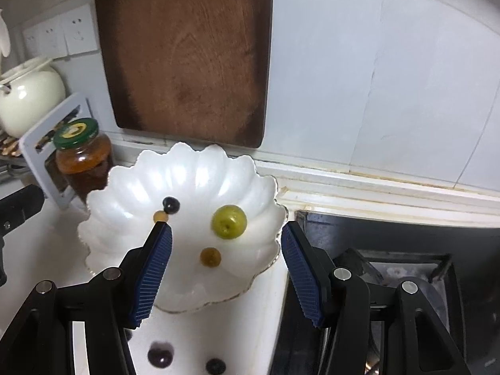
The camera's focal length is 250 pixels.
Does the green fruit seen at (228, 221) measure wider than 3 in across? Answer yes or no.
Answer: no
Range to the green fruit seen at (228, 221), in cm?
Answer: 31.9 cm
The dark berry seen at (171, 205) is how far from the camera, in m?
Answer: 0.367 m
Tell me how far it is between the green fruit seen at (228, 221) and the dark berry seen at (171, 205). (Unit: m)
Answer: 0.100 m
